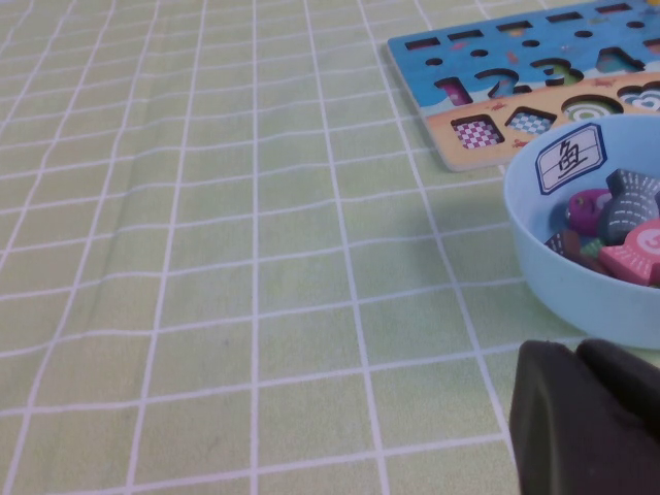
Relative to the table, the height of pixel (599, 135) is 1.5 inches.
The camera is 8.5 inches above the table.
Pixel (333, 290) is 0.0 inches above the table.
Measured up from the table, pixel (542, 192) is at 0.8 inches.
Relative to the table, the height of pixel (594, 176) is 0.7 inches.
